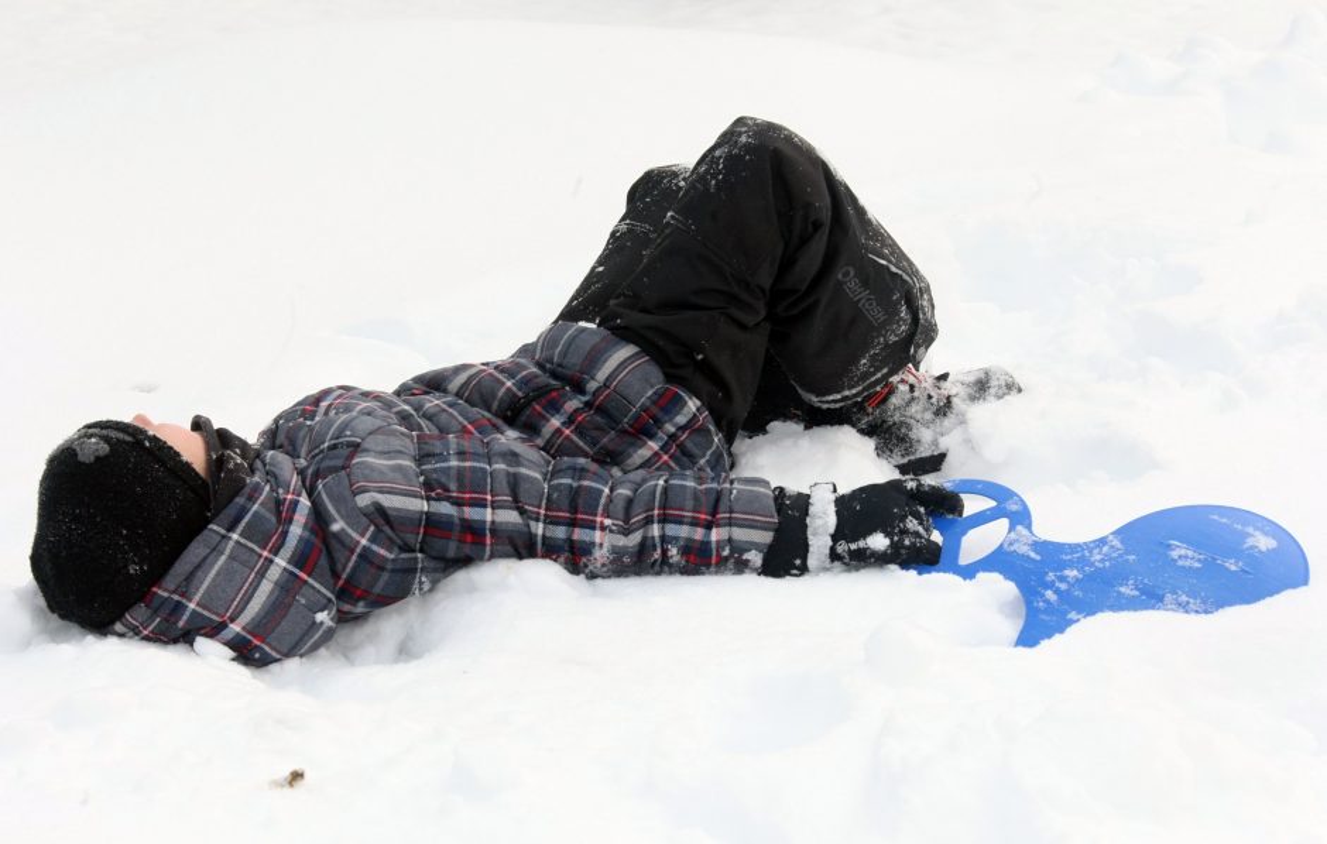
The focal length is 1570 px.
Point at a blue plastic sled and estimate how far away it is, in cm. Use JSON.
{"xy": [1128, 561], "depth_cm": 166.5}
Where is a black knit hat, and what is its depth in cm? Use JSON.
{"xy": [112, 520], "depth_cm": 153.6}
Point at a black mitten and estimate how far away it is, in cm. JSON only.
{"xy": [857, 527], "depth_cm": 169.6}
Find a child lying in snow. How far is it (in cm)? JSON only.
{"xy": [547, 435], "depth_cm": 183.5}
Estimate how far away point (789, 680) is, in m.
1.421
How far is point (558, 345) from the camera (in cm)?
188.6
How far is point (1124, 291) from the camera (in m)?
2.339
